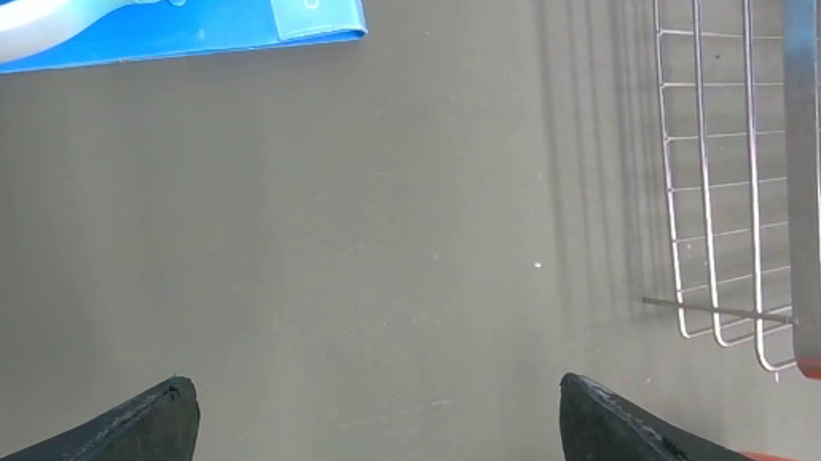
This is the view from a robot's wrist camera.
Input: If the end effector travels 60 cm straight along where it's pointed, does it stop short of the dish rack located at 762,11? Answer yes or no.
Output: no
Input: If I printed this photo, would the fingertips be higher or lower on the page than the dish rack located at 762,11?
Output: lower
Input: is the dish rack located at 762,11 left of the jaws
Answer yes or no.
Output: no
